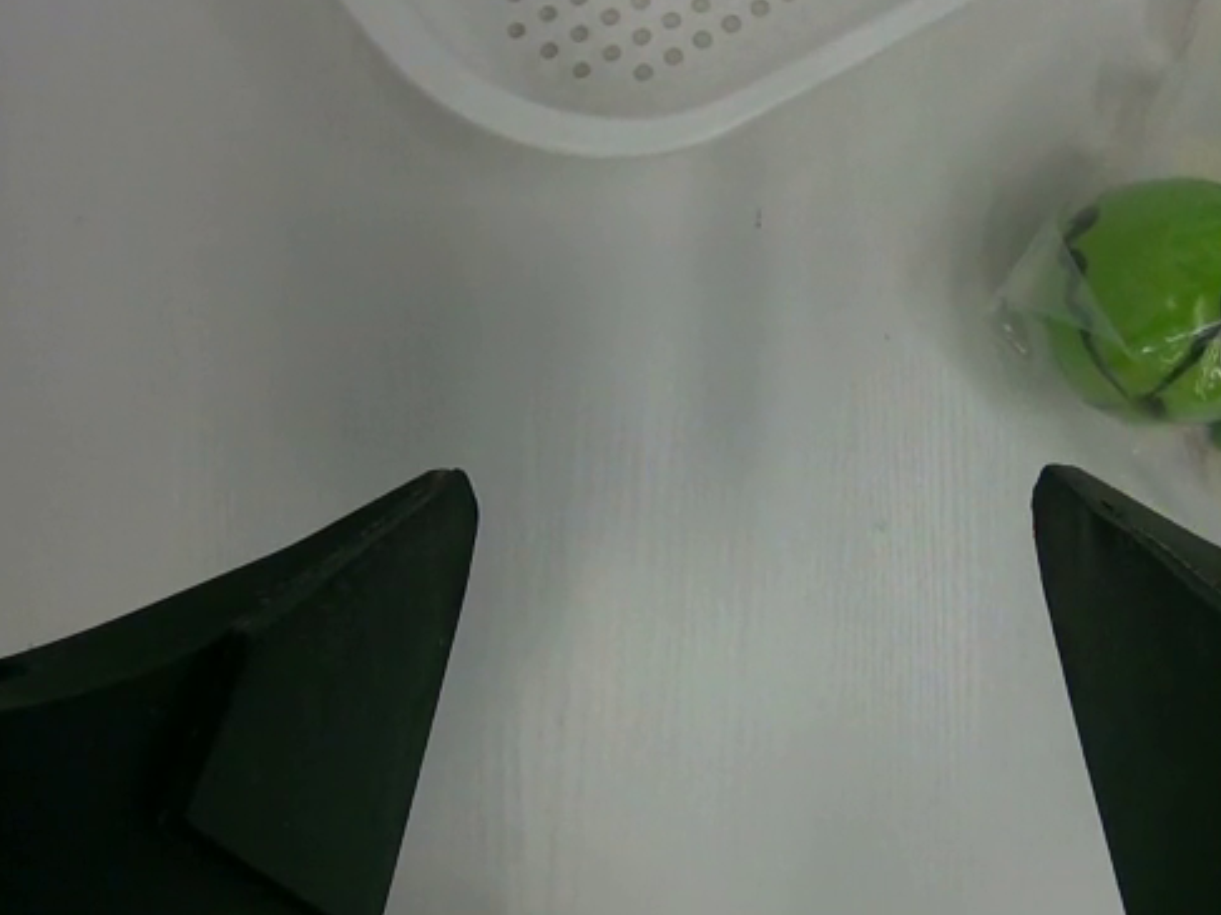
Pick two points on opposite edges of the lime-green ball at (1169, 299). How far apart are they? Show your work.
Real span ≈ 7.8 cm
Edge pixels: (1132, 187), (1210, 420)
Apparent span = √((1210 - 1132)² + (420 - 187)²) = 246 px
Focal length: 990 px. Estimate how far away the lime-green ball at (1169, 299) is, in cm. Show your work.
Depth = focal length × real span / apparent span = 990 × 7.8 / 246 = 31.4 cm
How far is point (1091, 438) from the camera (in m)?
0.369
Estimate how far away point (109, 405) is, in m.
0.299
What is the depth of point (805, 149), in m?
0.346
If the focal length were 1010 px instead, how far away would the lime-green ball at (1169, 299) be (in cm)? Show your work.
Depth = focal length × real span / apparent span = 1010 × 7.8 / 246 = 32.0 cm
